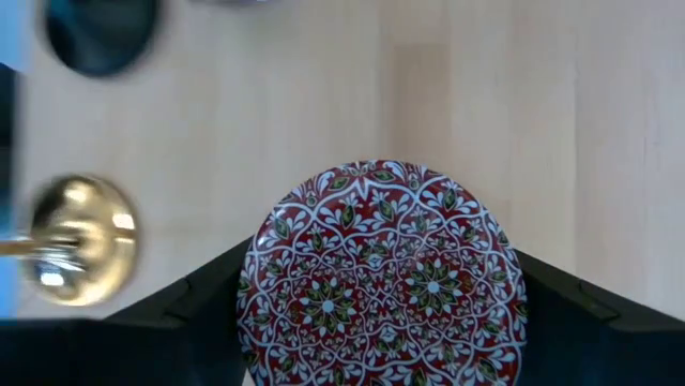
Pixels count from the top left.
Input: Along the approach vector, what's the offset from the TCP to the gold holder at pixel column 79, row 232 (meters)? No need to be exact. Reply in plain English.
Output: For the fingertips to be even with the gold holder at pixel column 79, row 232, the arm must advance 0.05 meters.
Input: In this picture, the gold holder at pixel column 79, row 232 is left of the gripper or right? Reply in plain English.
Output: With respect to the fingers, the gold holder at pixel column 79, row 232 is located on the left.
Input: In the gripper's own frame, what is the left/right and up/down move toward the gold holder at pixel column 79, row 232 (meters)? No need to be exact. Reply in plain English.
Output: The alignment correction needed for the gold holder at pixel column 79, row 232 in the gripper frame is 0.14 meters left and 0.02 meters down.
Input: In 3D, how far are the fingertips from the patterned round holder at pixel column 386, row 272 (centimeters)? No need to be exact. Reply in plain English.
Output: From the fingertips, the distance to the patterned round holder at pixel column 386, row 272 comes to 4 centimeters.
